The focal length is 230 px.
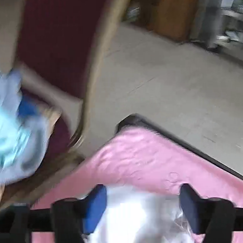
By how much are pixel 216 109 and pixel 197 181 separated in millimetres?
1014

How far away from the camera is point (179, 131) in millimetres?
1183

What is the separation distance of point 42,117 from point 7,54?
4.897 ft

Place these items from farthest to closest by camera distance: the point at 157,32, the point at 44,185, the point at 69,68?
the point at 157,32, the point at 69,68, the point at 44,185

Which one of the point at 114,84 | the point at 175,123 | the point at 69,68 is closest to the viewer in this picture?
the point at 69,68

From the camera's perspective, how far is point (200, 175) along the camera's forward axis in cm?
50.8

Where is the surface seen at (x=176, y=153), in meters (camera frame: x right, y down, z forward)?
(0.132, 0.076, 0.554)

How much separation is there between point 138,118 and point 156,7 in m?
1.802

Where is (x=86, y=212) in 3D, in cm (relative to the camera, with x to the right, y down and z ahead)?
(-1.5, 3.7, 9.2)

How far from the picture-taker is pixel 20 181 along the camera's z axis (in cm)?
41.5

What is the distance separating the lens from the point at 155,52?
6.239 feet

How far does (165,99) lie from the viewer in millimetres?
1397

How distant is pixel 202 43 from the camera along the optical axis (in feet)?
6.877

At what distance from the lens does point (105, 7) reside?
419 mm

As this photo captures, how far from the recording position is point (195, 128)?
4.014 feet

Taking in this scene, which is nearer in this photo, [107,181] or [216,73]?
[107,181]

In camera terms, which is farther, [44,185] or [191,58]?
[191,58]

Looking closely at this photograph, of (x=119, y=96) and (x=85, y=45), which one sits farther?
(x=119, y=96)

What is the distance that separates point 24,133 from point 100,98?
953 millimetres

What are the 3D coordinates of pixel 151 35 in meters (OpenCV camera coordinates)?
(0.277, -0.850, 2.203)

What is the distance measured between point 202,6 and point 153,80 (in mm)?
1000

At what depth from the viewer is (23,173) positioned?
1.176 ft

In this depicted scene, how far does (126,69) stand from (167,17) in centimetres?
82.8
